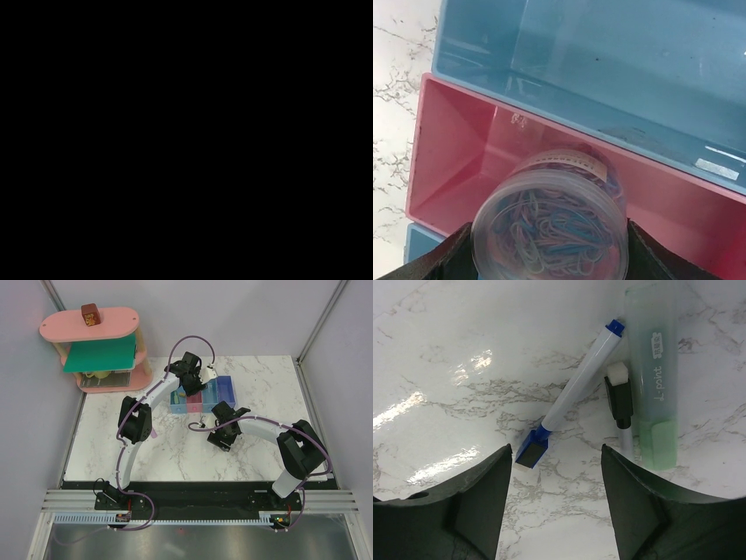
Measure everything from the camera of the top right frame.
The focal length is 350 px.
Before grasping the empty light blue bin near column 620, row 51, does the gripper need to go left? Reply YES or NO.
NO

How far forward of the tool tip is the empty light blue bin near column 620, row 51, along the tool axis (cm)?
8.8 cm

